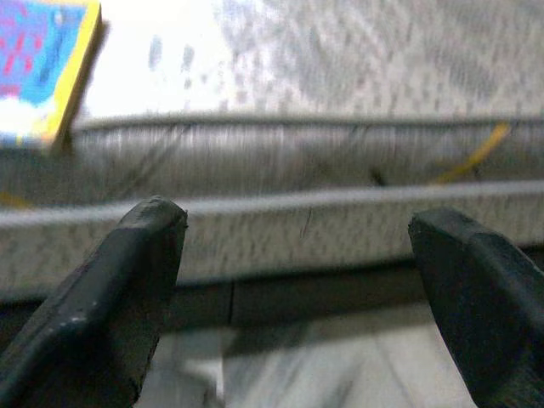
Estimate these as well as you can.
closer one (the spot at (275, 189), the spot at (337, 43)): spot at (275, 189)
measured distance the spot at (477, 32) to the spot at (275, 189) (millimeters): 330
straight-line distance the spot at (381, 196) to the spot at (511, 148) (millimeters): 131
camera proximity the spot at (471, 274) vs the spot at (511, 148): spot at (471, 274)
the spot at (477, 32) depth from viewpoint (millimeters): 408
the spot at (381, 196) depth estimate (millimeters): 307
